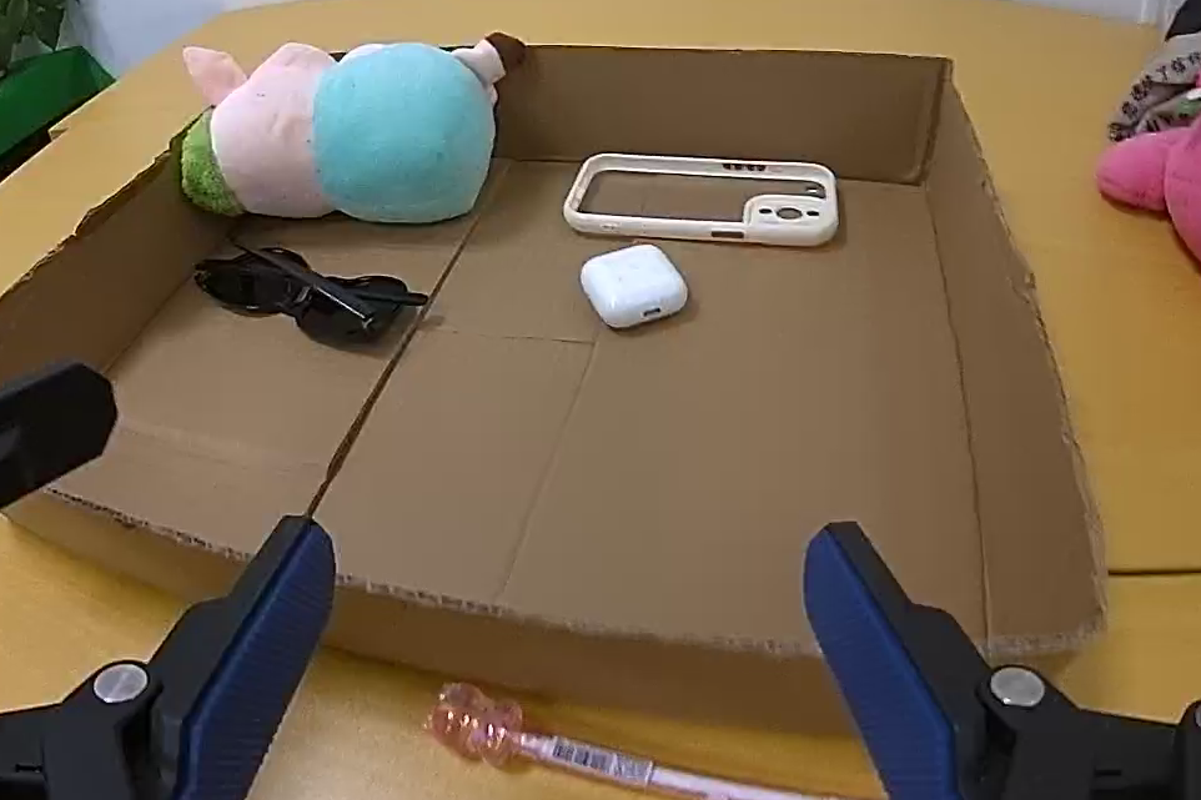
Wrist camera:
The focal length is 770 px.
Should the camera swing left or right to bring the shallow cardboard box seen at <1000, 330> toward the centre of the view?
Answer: Right
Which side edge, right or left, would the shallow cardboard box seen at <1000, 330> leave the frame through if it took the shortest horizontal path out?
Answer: Right
